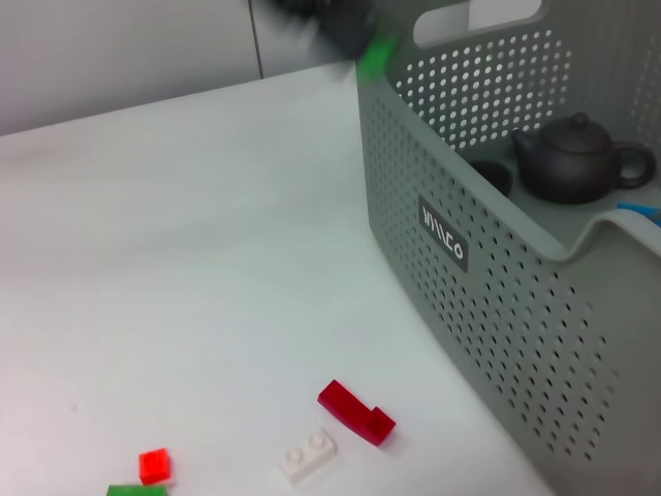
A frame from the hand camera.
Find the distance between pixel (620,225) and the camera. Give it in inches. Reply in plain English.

Pixel (620,225) sits 8.3in from the camera.

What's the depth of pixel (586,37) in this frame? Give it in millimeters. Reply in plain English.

The camera sees pixel (586,37) at a depth of 513mm.

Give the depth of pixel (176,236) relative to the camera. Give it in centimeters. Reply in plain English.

From where the picture was taken, pixel (176,236) is about 53.7cm away.

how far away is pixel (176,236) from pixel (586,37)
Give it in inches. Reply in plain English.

Between pixel (586,37) and pixel (176,236), the distance is 14.8in.

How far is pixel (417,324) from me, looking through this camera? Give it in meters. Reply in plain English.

In camera coordinates, pixel (417,324) has a depth of 0.441m.

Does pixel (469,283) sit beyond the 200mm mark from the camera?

yes

